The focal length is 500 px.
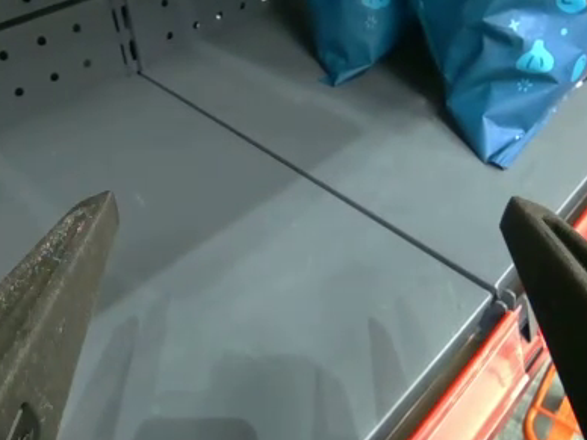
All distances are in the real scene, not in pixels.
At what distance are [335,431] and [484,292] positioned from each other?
0.086 m

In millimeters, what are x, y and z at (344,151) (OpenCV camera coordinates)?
(26, -36, 264)

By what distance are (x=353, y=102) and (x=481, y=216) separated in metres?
0.108

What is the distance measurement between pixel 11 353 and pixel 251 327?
0.389 ft

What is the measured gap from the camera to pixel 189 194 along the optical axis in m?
0.238

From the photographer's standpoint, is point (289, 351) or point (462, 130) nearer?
point (289, 351)

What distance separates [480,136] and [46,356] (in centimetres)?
24.7

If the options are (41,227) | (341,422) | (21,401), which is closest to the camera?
(21,401)

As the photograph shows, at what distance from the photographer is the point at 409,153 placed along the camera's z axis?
26.5 cm

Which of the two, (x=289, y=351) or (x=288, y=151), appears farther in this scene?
(x=288, y=151)

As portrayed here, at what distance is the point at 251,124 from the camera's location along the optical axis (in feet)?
0.912

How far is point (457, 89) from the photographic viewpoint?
0.302 meters

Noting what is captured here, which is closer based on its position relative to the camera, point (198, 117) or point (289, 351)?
point (289, 351)

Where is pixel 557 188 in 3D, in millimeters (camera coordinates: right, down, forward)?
(130, -15, 250)

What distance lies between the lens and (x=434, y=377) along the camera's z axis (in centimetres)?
18.2

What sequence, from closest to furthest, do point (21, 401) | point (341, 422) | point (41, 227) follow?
point (21, 401), point (341, 422), point (41, 227)

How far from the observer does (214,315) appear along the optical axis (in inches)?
7.47

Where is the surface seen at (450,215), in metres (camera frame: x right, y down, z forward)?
(0.072, -0.002, 0.233)

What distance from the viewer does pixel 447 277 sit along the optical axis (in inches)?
8.12

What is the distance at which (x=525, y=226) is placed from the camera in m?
0.114

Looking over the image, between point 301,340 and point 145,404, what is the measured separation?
59 mm

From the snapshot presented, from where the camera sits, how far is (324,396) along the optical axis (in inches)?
6.62

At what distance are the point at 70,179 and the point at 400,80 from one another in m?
0.205
